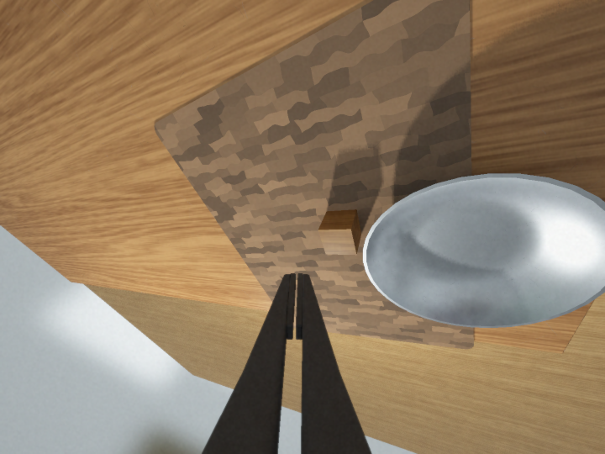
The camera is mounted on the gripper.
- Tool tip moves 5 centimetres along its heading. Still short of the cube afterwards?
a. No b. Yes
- b
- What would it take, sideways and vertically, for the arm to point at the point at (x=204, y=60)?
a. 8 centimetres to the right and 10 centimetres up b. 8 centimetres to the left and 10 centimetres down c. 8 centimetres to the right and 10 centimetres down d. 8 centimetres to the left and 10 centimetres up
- d
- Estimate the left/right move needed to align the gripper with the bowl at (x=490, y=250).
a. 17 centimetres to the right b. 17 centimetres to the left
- a
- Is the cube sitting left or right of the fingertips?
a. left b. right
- b
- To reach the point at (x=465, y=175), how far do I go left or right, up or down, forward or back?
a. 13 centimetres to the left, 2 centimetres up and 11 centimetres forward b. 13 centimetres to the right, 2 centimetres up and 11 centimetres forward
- b
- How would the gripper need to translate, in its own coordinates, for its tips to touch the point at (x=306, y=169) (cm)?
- 0 centimetres to the right, 1 centimetre up and 15 centimetres forward.
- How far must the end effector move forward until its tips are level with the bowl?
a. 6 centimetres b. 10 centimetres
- b
